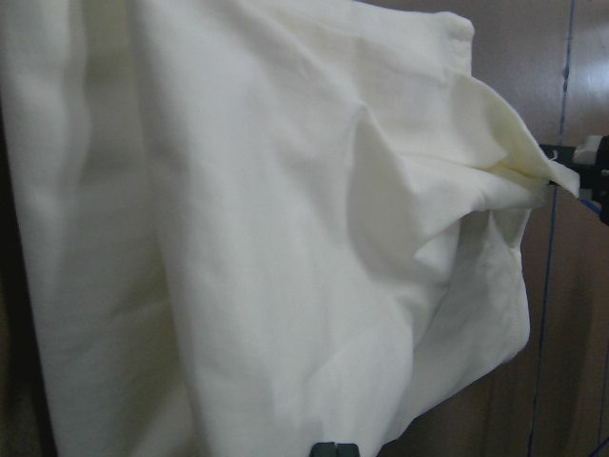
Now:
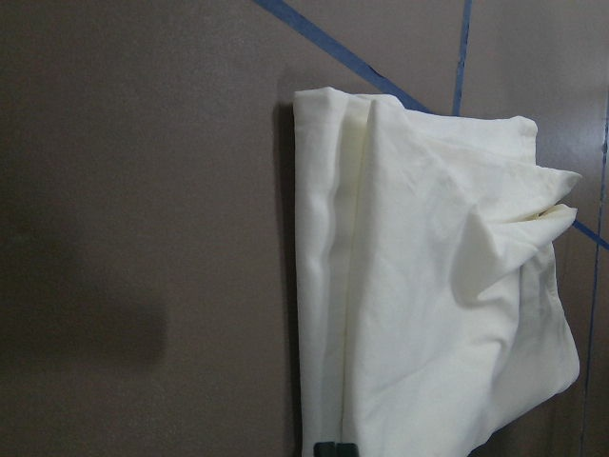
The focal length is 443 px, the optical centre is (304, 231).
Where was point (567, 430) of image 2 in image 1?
[516, 398]
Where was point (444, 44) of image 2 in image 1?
out of view
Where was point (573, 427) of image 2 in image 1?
[524, 394]
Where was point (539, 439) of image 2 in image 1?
[480, 413]
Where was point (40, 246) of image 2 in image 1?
out of view
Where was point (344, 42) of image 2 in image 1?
out of view
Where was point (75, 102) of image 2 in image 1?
out of view
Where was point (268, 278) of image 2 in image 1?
out of view
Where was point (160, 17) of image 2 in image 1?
out of view
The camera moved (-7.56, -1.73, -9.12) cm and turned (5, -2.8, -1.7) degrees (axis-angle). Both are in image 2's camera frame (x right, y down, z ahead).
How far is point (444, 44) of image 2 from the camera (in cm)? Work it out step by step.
Same point in image 1: out of view, so can't triangulate
Estimated depth ~ 32.6 cm
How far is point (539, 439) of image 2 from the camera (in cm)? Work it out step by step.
Same point in image 1: (480, 413)
Lens distortion: small
With the camera's turn undone = (480, 413) rotated by (-5, 2.8, 1.7) degrees = (507, 470)
Disparity in x = 507 - 539 = -32 px
Pixels from centre = 507 - 304 = 203 px
Depth = (focal length * move right - pixels from centre * move ahead) / disparity = (443 * (-7.56) - 203 * (-9.12)) / (-32) = (-3349.08 - (-1851.36)) / (-32) = -1497.72 / (-32) = 46.8 cm
